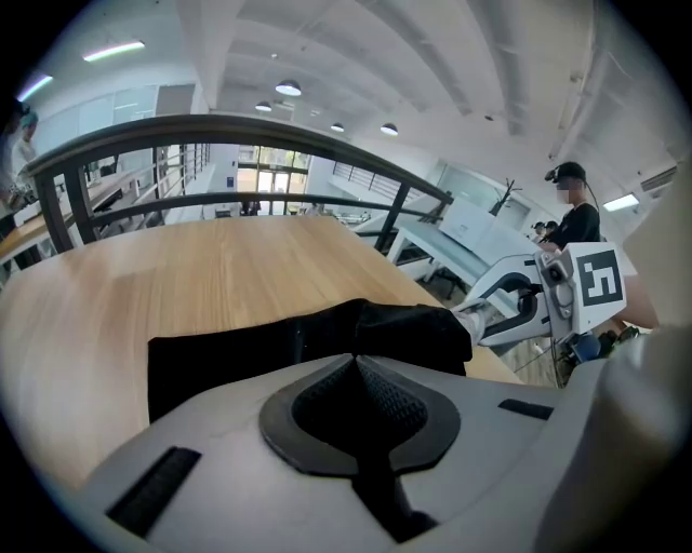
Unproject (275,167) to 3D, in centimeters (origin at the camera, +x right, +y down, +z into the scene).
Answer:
(-301.6, -421.9, 546.1)

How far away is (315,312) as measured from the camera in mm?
227

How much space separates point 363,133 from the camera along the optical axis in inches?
206.30

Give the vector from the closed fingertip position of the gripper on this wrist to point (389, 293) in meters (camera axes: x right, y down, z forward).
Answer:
(0.068, -0.016, 0.211)

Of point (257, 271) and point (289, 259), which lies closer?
point (257, 271)

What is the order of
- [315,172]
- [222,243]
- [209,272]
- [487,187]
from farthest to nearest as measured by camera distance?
[315,172]
[487,187]
[222,243]
[209,272]

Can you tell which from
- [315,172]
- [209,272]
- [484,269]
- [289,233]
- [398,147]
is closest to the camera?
[209,272]

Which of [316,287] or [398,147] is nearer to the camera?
[316,287]

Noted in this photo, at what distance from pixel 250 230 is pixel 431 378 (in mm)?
428

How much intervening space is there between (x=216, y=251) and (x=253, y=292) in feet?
0.451

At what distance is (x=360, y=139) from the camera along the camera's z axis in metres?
5.683

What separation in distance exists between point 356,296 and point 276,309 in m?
0.134

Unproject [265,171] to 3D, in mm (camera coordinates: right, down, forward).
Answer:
(-3345, -4026, 5320)

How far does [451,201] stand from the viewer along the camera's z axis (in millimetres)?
1304

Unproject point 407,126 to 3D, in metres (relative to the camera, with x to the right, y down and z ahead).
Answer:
(1.810, -4.849, 4.134)

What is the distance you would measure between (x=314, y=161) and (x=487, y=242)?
7204 millimetres

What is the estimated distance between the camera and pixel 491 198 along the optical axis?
3859 mm

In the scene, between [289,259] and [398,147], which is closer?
[289,259]

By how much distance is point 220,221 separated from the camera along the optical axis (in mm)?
339

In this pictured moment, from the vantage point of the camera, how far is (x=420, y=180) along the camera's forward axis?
88.8 centimetres

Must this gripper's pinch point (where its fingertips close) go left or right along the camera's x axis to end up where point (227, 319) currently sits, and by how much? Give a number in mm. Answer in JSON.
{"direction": "left", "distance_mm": 167}

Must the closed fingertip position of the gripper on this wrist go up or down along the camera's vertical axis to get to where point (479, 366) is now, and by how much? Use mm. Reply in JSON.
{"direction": "down", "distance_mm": 112}

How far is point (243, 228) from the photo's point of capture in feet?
1.138

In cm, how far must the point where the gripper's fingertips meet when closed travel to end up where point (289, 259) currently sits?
25.2

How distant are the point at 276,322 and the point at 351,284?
0.507 feet

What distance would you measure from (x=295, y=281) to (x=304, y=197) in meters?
0.449

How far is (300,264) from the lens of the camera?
0.308 meters
